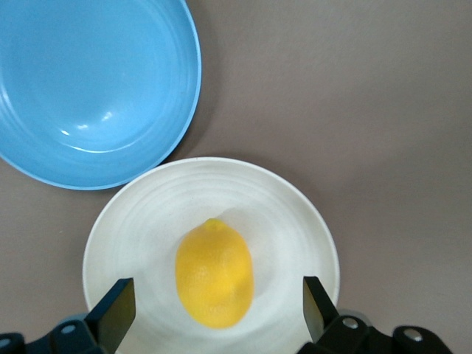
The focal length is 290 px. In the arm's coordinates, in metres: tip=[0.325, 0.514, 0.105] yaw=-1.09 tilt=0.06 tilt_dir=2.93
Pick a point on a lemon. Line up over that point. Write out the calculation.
Lemon: at (214, 263)
Where the gripper would land: (225, 246)
Gap right in the picture ~ -0.008 m
Gap up in the picture ~ -0.009 m
Picture right, in the arm's axes = (cos(yaw), sin(yaw)) = (cos(-1.09), sin(-1.09)) = (0.462, -0.887)
Picture up, in the arm's axes = (-sin(yaw), cos(yaw)) = (0.887, 0.462)
Move = gap right * picture right + gap up * picture up = -0.008 * (0.462, -0.887) + (-0.009) * (0.887, 0.462) = (-0.012, 0.003) m
New position = tip + move = (0.325, 0.514) + (-0.012, 0.003) = (0.313, 0.517) m
Distance to move = sqrt((-0.012)**2 + 0.003**2) = 0.012 m
Lined up before moving (within 0.02 m)? 0.012 < 0.02, so yes
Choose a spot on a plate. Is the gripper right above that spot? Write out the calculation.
Plate: at (140, 228)
Where the gripper would land: (225, 246)
Gap right in the picture ~ -0.077 m
Gap up in the picture ~ 0.003 m
Picture right, in the arm's axes = (cos(yaw), sin(yaw)) = (cos(-1.09), sin(-1.09)) = (0.462, -0.887)
Picture up, in the arm's axes = (-sin(yaw), cos(yaw)) = (0.887, 0.462)
Move = gap right * picture right + gap up * picture up = -0.077 * (0.462, -0.887) + 0.003 * (0.887, 0.462) = (-0.033, 0.070) m
New position = tip + move = (0.325, 0.514) + (-0.033, 0.070) = (0.292, 0.584) m
Distance to move = sqrt((-0.033)**2 + 0.070**2) = 0.077 m
Lined up (within 0.02 m)? 0.077 >= 0.02, so no
